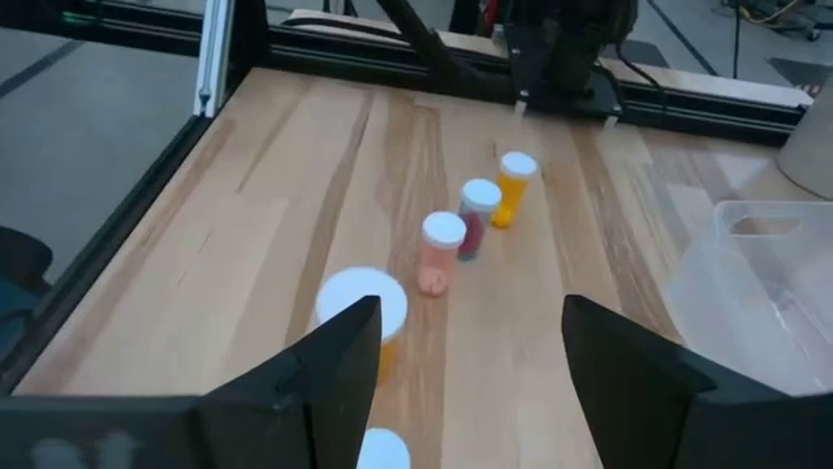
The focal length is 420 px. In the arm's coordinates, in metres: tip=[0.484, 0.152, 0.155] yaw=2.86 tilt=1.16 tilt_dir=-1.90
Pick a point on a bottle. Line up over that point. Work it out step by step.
Bottle: pixel (478, 193)
Spot straight below the gripper: below the image
Offset right in the image: about 0.039 m
Offset up in the image: about 0.160 m
Image right, in the arm's axes = (cos(yaw), sin(yaw)) = (cos(2.86), sin(2.86)) = (-0.961, 0.278)
Image up, in the arm's axes = (-sin(yaw), cos(yaw)) = (-0.278, -0.961)
Move = offset right * image right + offset up * image up = 0.039 * (-0.961, 0.278) + 0.160 * (-0.278, -0.961) = (-0.082, -0.143) m
Target = tip + move = (0.484, 0.152) + (-0.082, -0.143) = (0.402, 0.009) m
Distance to move = sqrt((-0.082)^2 + (-0.143)^2) = 0.165 m
Lined up already (within 0.02 m)? 0.165 >= 0.02, so no
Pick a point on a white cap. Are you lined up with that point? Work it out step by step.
White cap: pixel (444, 227)
Spot straight below the gripper: below the image
Offset right in the image: about 0.015 m
Offset up in the image: about 0.125 m
Image right, in the arm's axes = (cos(yaw), sin(yaw)) = (cos(2.86), sin(2.86)) = (-0.961, 0.278)
Image up, in the arm's axes = (-sin(yaw), cos(yaw)) = (-0.278, -0.961)
Move = offset right * image right + offset up * image up = 0.015 * (-0.961, 0.278) + 0.125 * (-0.278, -0.961) = (-0.049, -0.116) m
Target = tip + move = (0.484, 0.152) + (-0.049, -0.116) = (0.435, 0.036) m
Distance to move = sqrt((-0.049)^2 + (-0.116)^2) = 0.126 m
Lined up (within 0.02 m)? 0.126 >= 0.02, so no
